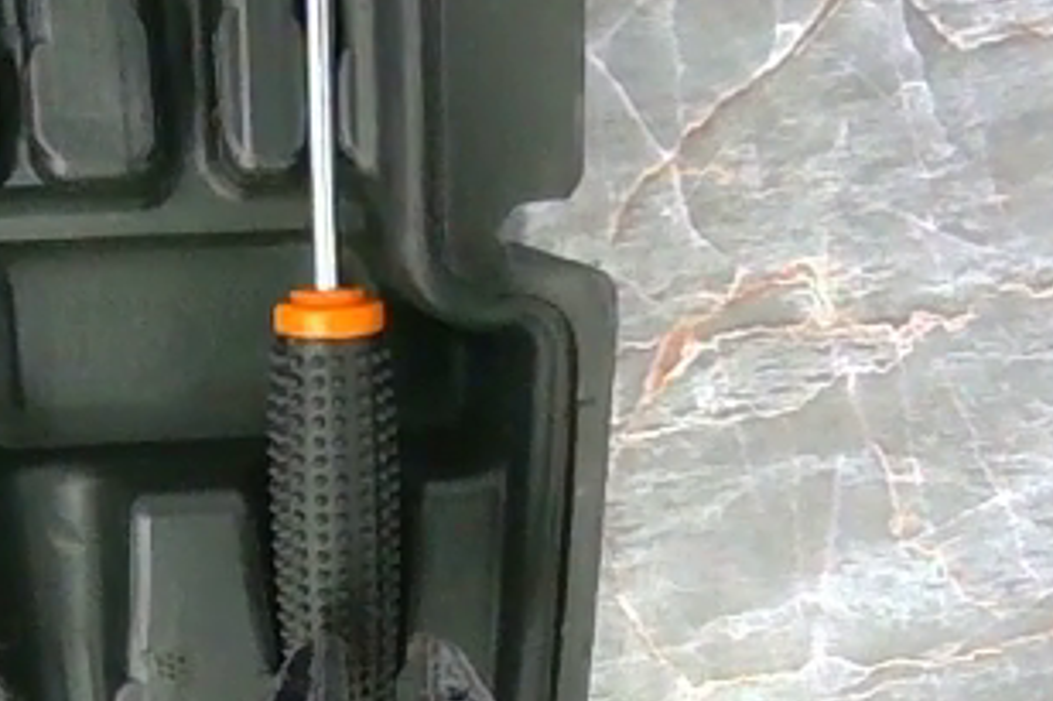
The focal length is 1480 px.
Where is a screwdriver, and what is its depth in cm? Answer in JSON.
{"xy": [333, 408], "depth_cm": 14.9}
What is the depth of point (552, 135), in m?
0.140
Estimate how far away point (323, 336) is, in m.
0.147
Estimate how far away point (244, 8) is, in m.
0.140
